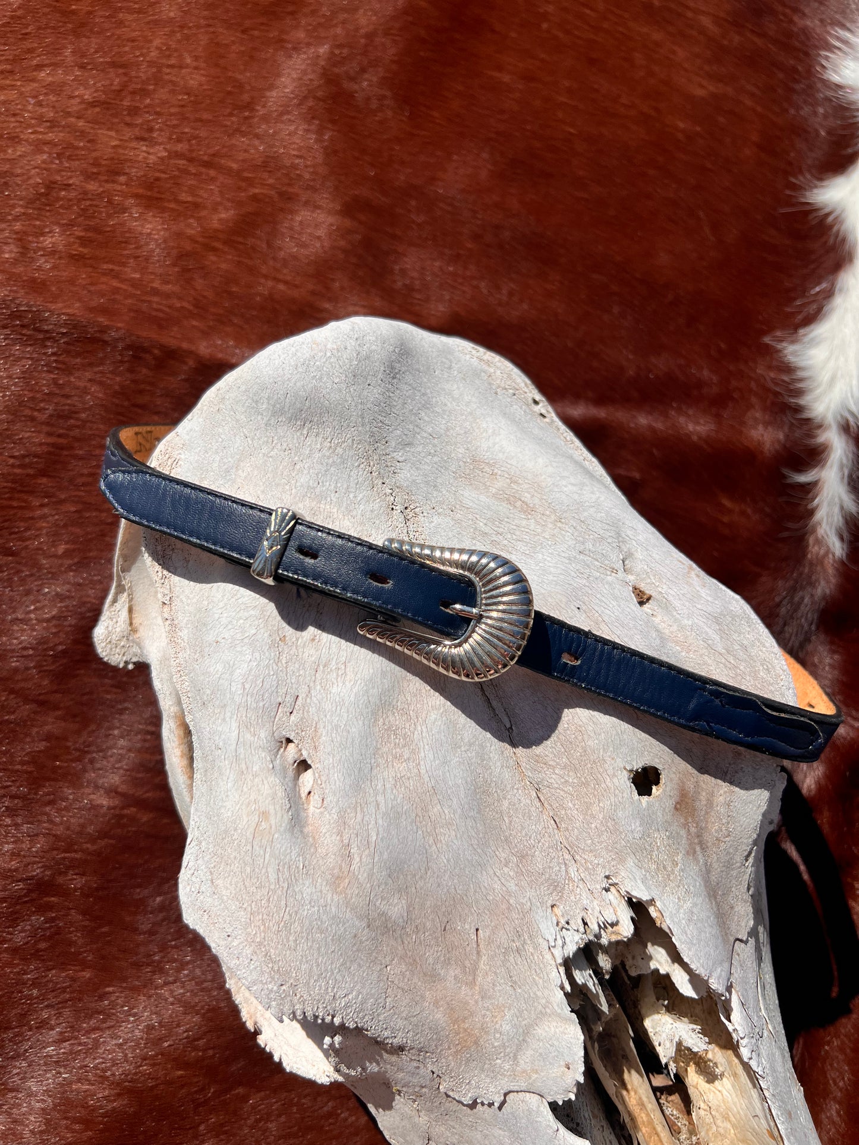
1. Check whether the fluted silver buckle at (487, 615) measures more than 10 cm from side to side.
no
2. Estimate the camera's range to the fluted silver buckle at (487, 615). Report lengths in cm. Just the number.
33.6
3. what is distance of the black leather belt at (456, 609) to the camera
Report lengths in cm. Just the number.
34.0
